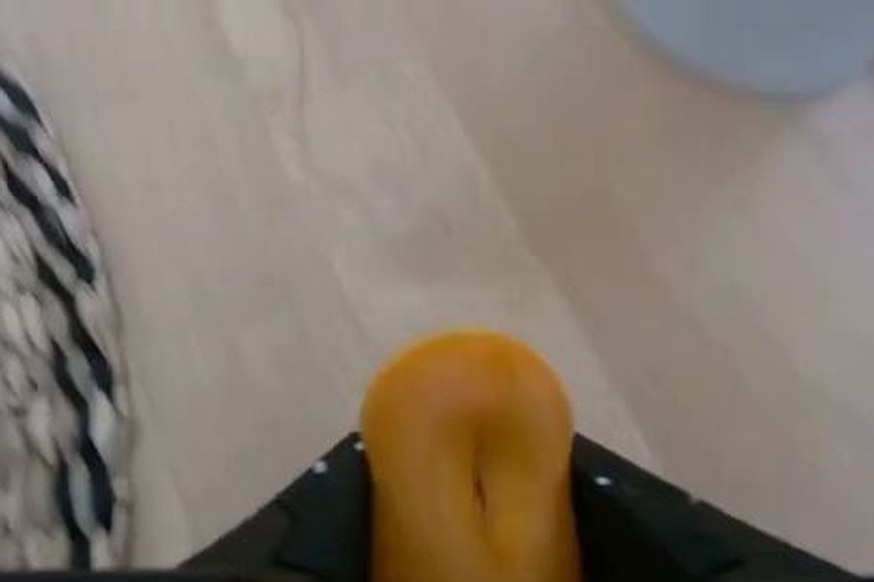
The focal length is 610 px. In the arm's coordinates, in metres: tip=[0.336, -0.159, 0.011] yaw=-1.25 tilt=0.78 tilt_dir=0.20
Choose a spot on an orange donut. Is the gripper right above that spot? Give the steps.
Orange donut: at (469, 494)
Spot straight below the gripper: (462, 451)
Error right in the image ≈ -0.004 m
Error up in the image ≈ -0.011 m
Image right, in the arm's axes = (cos(yaw), sin(yaw)) = (cos(-1.25), sin(-1.25)) = (0.315, -0.949)
Image up, in the arm's axes = (-sin(yaw), cos(yaw)) = (0.949, 0.315)
Move = error right × image right + error up × image up = -0.004 × (0.315, -0.949) + (-0.011) × (0.949, 0.315) = (-0.012, 0.000) m
New position = tip + move = (0.336, -0.159) + (-0.012, 0.000) = (0.324, -0.159) m
Distance to move = √((-0.012)² + 0.000²) = 0.012 m
Lined up (within 0.02 m)? 0.012 < 0.02, so yes
